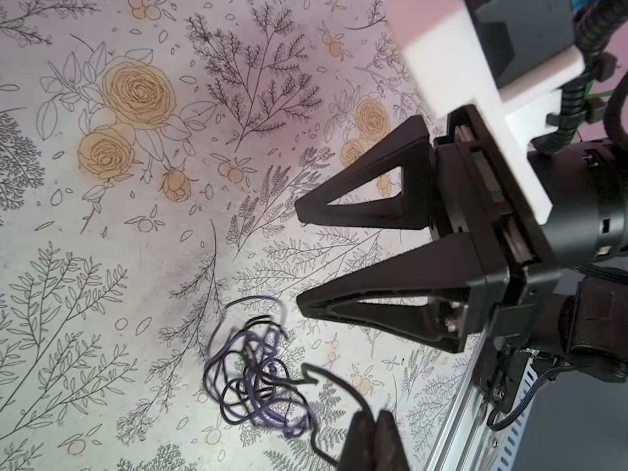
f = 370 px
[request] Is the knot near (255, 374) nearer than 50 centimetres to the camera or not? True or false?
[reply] True.
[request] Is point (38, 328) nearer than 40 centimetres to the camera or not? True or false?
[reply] True.
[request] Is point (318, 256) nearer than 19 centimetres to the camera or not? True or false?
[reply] False.
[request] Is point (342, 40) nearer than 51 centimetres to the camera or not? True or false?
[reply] True.
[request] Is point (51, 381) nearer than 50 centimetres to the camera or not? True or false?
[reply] True.
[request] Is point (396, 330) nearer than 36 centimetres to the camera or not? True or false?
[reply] True.
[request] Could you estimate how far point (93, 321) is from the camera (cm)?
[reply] 23.5 centimetres.
